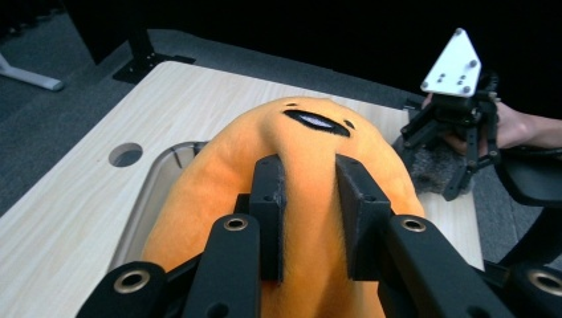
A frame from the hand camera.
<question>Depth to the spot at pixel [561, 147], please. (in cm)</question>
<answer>About 39.1 cm.</answer>
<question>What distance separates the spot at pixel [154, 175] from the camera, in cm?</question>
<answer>I'd say 26.5 cm.</answer>
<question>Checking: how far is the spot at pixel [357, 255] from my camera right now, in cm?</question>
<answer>It's about 7.4 cm away.</answer>
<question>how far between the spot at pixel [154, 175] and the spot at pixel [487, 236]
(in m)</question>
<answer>Estimated: 1.263 m.</answer>
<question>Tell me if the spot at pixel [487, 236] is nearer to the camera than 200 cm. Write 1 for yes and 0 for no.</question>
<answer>1</answer>
